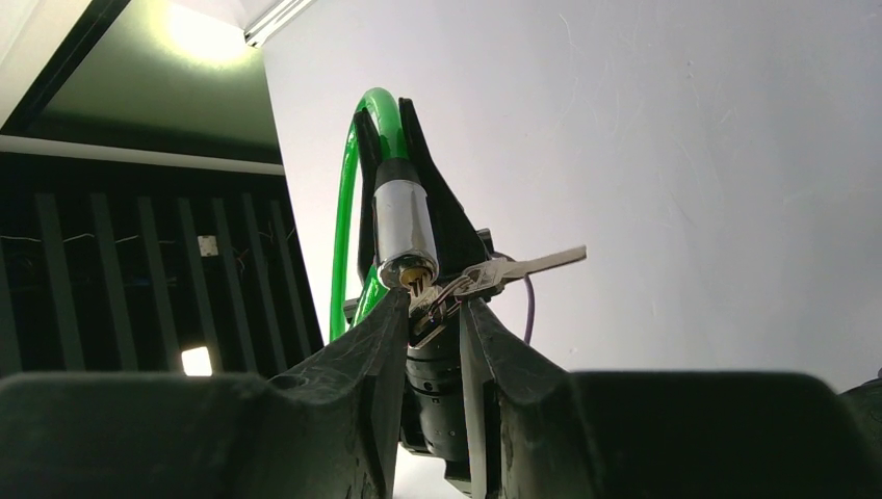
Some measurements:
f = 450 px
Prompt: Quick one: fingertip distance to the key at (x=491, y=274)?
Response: approximately 6.8 cm

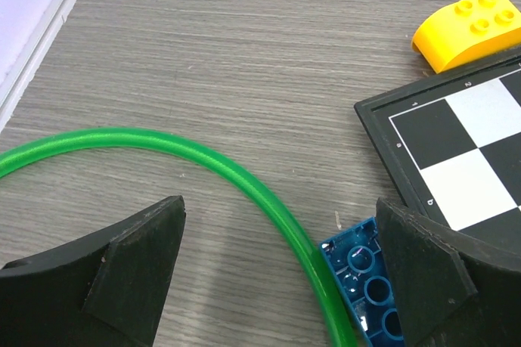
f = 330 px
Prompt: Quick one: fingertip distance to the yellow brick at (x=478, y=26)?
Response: approximately 15.7 cm

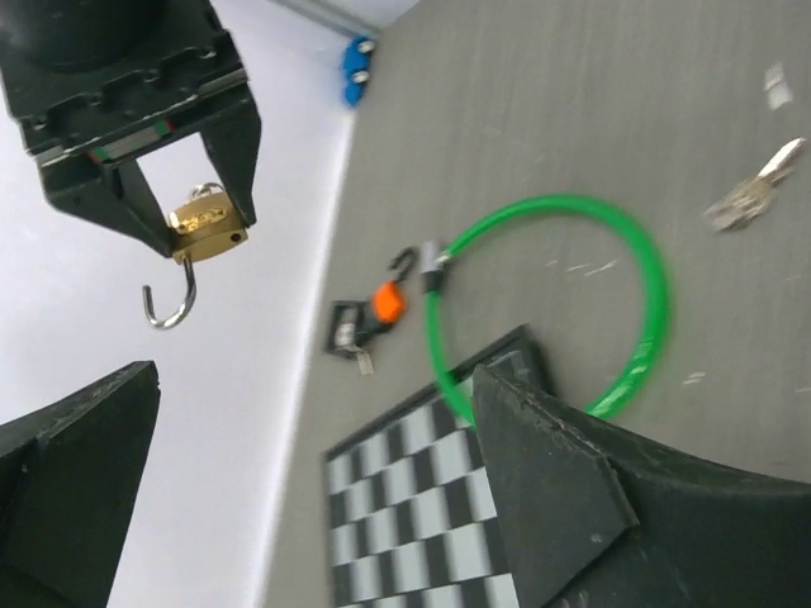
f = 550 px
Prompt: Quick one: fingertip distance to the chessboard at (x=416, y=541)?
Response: approximately 35.9 cm

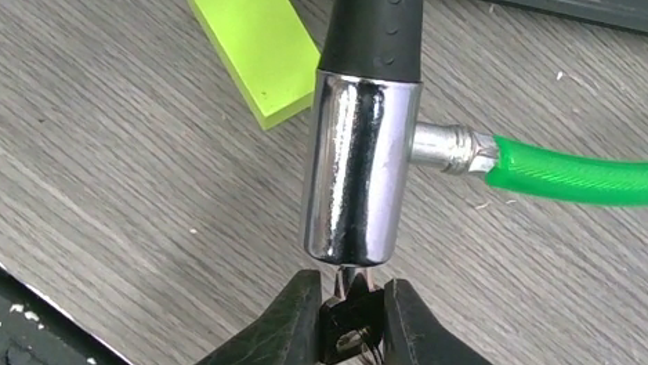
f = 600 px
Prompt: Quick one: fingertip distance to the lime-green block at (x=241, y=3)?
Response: approximately 9.3 cm

